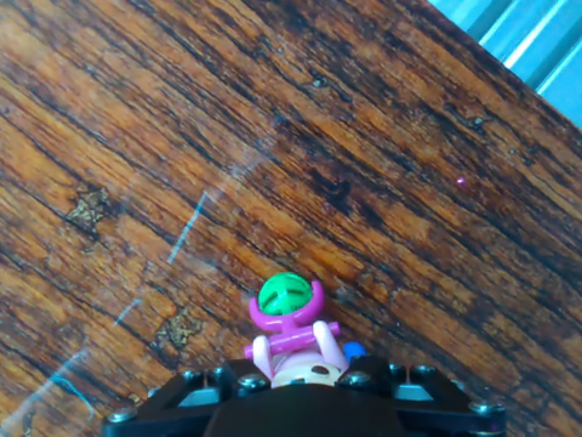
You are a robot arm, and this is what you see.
Let me know the depth of the point at <240, 124>. In millimeters, please.
=> 276 millimetres.
Say whether the point at <457, 287> is located less than 150 millimetres from the camera that shot this. Answer yes or no.
=> No.
Could you check if the point at <184, 75> is closer to the camera than 100 millimetres? Answer yes or no.
=> No.
Not the pixel distance, the real one: how far is the point at <184, 75> from the point at <240, 124>? In millimeters, please.
=> 35 millimetres.
How far away does the point at <481, 47> sit from the point where this was shot? In millimeters, please.
=> 272 millimetres.
Please estimate how far the point at <434, 287> lies from the point at <481, 47>. In millimeters, please.
=> 125 millimetres.
Can you measure the point at <142, 172> to the point at <520, 21>? In millimeters, please.
=> 205 millimetres.
